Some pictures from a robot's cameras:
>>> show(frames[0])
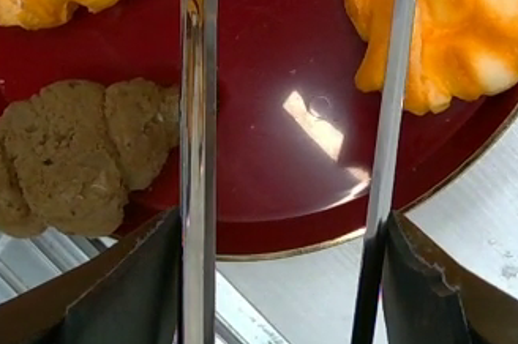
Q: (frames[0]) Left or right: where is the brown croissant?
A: left
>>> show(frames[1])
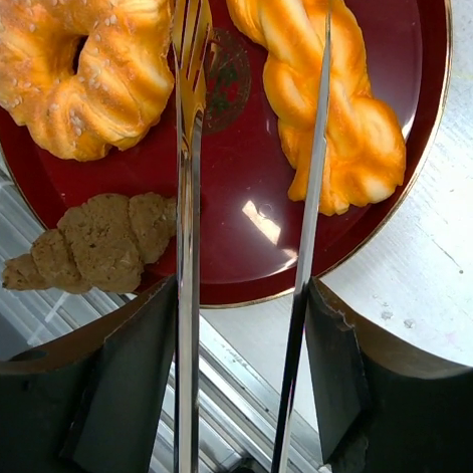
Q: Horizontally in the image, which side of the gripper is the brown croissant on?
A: left
